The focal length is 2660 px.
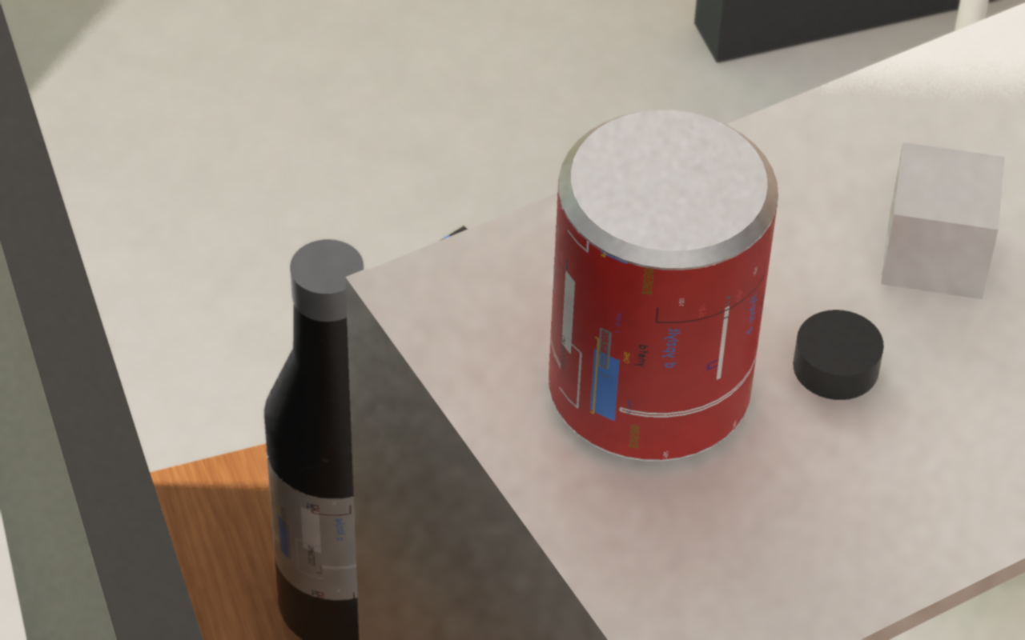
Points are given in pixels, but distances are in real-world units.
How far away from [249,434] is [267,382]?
2.57 inches

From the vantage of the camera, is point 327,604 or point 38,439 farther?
point 327,604

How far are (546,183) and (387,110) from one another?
0.639 feet

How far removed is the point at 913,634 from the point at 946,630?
0.02 metres

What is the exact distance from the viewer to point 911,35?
288.7cm

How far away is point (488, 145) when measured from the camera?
276.2 centimetres

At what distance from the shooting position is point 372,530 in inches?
43.43

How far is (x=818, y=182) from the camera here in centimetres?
104.6

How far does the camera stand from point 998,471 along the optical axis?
953mm

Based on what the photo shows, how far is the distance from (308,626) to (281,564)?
0.04 meters

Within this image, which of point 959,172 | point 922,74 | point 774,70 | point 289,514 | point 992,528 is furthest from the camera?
point 774,70

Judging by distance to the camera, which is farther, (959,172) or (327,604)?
(327,604)

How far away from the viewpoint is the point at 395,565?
3.583ft

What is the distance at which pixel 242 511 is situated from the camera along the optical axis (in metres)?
1.29

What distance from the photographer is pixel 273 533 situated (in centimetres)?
120.4

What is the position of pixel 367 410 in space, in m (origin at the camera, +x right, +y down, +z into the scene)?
(-0.057, 0.035, 1.046)

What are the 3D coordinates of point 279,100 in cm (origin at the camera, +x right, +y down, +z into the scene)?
(-24.5, -23.1, 279.9)

